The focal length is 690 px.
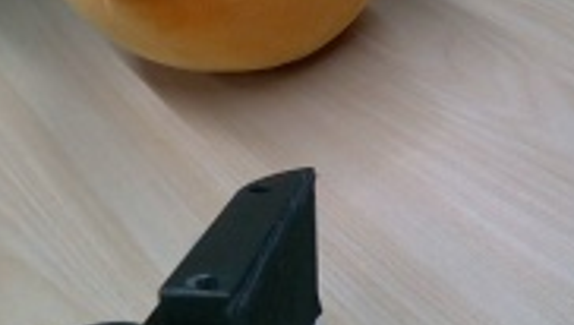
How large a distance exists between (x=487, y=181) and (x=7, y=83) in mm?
214

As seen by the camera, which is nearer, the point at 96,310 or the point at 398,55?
the point at 96,310

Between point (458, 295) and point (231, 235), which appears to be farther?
point (458, 295)

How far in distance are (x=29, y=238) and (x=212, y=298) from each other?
7.49 inches

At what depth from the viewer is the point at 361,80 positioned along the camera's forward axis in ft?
0.884

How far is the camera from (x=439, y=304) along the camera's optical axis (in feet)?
0.612

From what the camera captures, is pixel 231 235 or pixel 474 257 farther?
pixel 474 257

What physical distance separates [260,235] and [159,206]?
0.163 metres

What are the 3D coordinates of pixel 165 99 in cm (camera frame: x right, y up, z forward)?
(-4.6, 2.5, 28.8)

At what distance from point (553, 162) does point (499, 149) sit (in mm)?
19

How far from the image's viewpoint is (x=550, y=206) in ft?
0.660

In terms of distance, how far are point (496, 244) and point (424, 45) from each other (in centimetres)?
10.8

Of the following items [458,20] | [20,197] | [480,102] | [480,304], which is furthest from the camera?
[458,20]

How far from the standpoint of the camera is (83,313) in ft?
0.711

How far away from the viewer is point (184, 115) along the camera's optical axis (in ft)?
0.910

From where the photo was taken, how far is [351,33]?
0.965ft

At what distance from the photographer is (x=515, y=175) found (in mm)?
214

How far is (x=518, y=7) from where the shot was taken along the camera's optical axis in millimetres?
282

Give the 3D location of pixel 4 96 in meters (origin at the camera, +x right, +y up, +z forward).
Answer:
(-0.114, 0.027, 0.314)

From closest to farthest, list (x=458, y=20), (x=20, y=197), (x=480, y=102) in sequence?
(x=480, y=102)
(x=20, y=197)
(x=458, y=20)

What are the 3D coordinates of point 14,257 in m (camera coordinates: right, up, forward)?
(-0.085, -0.031, 0.242)

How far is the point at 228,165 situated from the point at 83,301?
2.52 inches

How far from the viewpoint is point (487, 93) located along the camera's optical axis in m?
0.246
